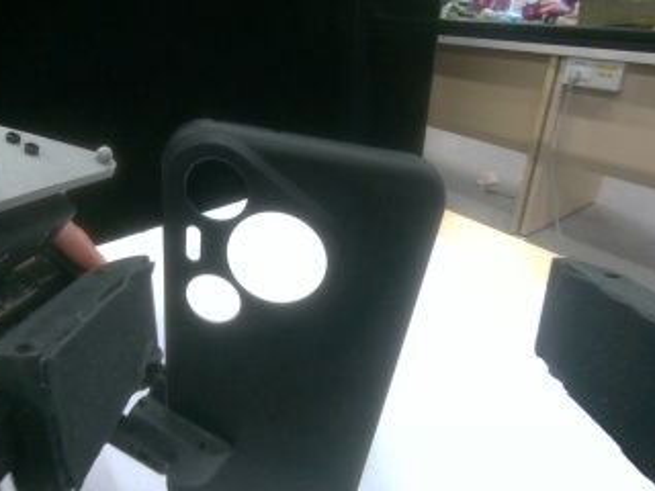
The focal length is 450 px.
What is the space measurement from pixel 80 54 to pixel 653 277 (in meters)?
1.817

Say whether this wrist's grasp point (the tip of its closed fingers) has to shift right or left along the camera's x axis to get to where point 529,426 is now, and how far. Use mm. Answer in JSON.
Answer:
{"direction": "right", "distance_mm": 124}

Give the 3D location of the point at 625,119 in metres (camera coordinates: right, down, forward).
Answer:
(0.903, -0.383, 1.392)

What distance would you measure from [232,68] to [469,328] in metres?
1.118

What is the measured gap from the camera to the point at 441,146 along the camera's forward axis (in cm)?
266.7

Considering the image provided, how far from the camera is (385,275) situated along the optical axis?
125 millimetres

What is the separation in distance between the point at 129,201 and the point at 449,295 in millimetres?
956

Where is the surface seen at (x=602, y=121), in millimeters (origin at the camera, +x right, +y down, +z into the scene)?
(866, -391, 1440)

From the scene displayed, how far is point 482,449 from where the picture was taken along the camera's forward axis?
10.67 inches

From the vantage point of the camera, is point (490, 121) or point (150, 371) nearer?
point (150, 371)

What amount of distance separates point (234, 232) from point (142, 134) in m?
1.094

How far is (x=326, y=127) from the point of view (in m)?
1.592

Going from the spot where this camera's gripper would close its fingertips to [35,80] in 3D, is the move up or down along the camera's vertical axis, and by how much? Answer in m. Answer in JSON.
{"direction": "up", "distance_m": 0.336}

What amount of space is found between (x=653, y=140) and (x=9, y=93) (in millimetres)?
1666

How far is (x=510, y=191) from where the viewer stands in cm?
215.2

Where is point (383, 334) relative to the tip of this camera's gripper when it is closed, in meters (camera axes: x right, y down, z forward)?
(0.014, 0.020, 0.022)

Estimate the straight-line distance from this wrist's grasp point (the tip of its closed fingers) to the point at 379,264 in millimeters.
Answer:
16

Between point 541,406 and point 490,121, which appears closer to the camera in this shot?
point 541,406

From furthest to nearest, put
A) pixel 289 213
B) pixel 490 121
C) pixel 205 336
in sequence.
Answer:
pixel 490 121 > pixel 205 336 > pixel 289 213

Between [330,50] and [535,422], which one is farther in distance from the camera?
[330,50]

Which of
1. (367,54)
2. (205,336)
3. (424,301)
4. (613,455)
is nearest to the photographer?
(205,336)

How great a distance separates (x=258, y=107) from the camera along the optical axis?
4.466 ft

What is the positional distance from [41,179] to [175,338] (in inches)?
2.71

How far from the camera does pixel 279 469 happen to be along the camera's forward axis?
16.4cm

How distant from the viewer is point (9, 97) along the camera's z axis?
0.821m

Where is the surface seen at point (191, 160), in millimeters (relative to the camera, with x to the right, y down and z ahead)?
(-37, -23, 119)

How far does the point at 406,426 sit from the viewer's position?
285mm
